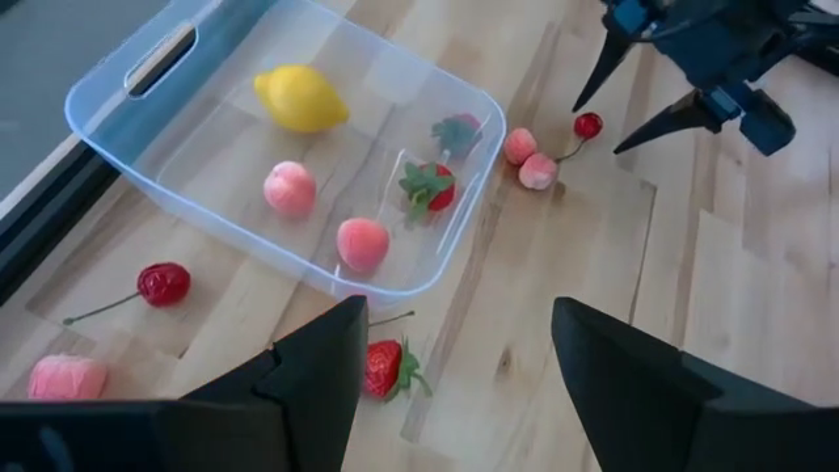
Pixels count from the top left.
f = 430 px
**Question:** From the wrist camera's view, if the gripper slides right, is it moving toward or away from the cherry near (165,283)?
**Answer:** away from

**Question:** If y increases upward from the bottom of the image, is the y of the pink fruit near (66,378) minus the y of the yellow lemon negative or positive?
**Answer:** negative

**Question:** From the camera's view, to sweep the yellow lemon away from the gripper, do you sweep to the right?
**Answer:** no

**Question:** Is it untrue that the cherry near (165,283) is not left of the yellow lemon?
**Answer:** yes

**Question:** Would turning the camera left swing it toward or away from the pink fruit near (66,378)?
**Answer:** toward

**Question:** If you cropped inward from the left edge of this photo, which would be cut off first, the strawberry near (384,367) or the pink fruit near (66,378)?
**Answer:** the pink fruit

